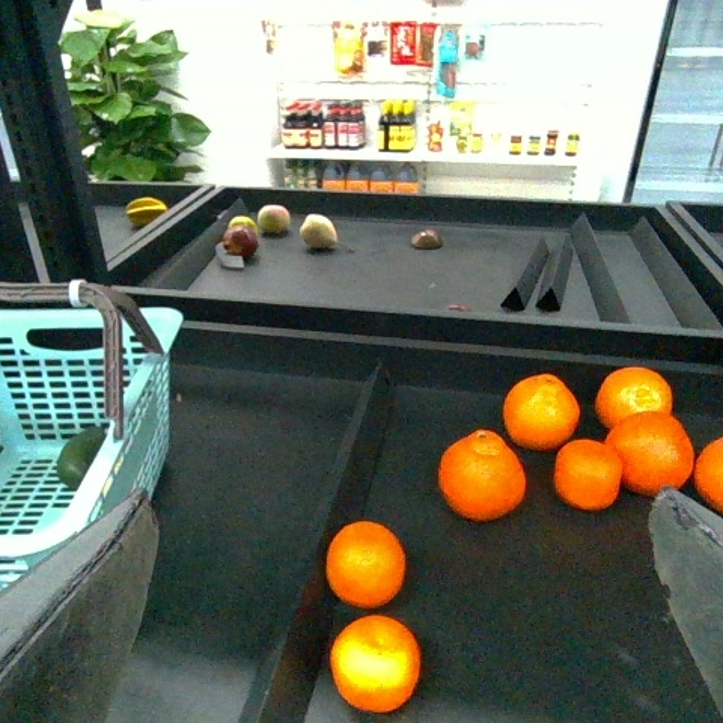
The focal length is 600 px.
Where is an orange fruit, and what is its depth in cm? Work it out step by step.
Position in the image: (375, 654)
Edge pixels: (330, 663), (419, 663)
Apparent size = 419 − 330 = 89 px
Physical size ≈ 7.2 cm
Depth = focal length × physical size ÷ apparent size = 600 × 7.2 ÷ 89 = 48.5 cm
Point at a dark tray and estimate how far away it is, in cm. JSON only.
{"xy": [348, 437], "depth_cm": 70.4}
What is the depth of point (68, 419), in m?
0.78
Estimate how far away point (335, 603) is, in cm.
57.8
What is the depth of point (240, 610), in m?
0.58
